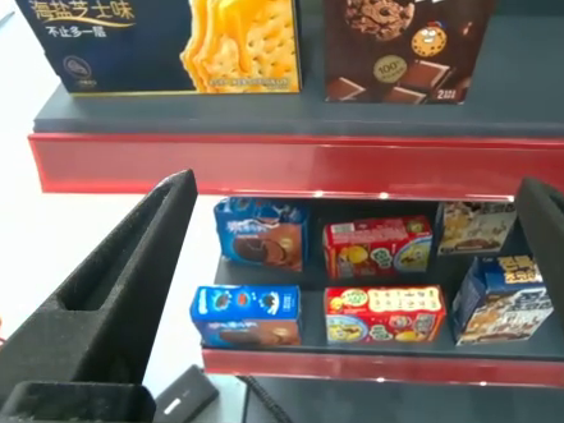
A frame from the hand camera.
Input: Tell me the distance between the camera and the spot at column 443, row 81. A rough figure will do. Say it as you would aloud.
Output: Two hundred thirty-six millimetres.
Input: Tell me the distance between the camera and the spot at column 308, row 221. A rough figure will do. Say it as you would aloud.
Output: Six hundred thirteen millimetres.
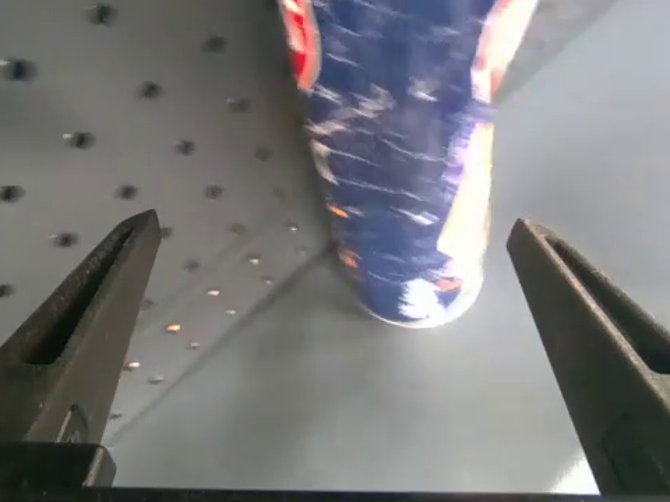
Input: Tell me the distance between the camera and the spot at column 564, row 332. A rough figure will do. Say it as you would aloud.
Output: One hundred five millimetres.
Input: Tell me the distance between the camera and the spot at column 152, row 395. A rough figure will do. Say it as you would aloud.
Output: Two hundred nine millimetres.
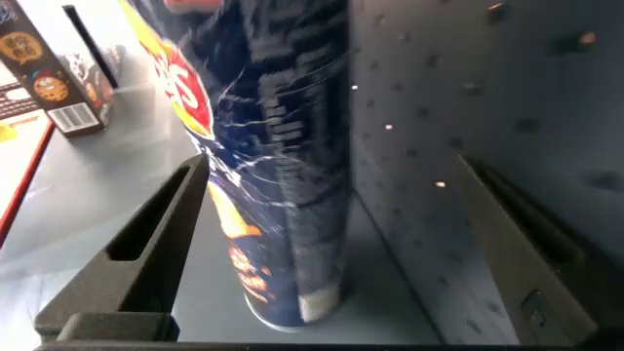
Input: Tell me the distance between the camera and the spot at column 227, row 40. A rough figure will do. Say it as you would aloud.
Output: Seventy-eight millimetres.
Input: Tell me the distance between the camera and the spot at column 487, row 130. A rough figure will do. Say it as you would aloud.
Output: One hundred eight millimetres.
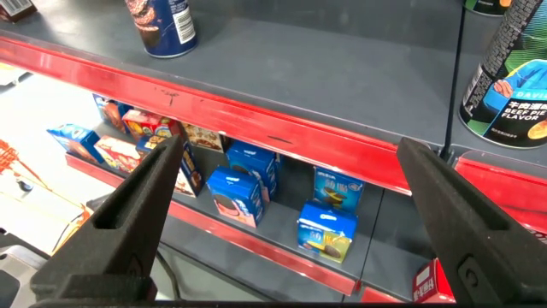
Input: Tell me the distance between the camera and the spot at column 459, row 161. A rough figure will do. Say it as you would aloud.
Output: Two hundred twenty-five millimetres.
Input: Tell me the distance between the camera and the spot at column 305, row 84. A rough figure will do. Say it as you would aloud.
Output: Two hundred eighty-four millimetres.
